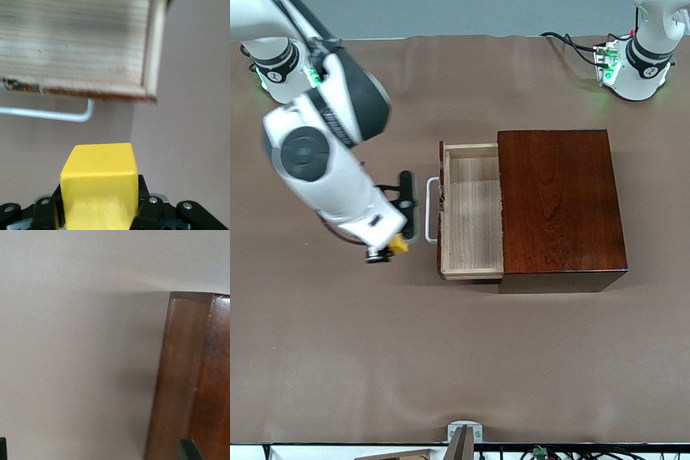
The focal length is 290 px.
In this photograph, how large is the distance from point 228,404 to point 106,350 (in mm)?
259

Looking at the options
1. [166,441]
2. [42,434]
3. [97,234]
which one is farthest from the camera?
[42,434]

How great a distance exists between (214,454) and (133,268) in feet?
1.090

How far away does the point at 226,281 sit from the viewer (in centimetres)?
53.6

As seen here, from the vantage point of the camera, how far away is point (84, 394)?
56.4 centimetres

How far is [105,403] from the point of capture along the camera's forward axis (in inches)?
22.42

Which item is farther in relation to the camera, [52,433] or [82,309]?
[52,433]

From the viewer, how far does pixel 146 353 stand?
1.819ft

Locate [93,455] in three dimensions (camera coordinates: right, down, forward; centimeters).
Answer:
(-4.3, 22.5, 58.8)

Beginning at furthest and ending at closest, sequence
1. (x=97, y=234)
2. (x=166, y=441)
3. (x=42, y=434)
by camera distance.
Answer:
(x=42, y=434) > (x=97, y=234) > (x=166, y=441)

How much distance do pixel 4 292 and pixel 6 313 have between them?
38mm

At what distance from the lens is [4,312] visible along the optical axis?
531 millimetres

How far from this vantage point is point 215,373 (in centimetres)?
34.3

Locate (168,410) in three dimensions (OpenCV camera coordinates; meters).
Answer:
(0.083, 0.101, 0.453)

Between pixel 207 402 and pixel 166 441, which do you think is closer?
pixel 207 402

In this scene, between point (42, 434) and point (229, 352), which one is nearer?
point (229, 352)

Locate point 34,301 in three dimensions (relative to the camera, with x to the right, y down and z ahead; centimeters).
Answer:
(-14.7, -8.0, 53.0)

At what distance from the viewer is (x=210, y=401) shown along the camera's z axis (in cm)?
34.9

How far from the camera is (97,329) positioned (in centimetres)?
54.3

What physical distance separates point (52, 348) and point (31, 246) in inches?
7.32

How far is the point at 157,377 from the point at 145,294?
0.158 meters

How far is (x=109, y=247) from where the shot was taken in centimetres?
51.8

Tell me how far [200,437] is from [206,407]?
0.039 m
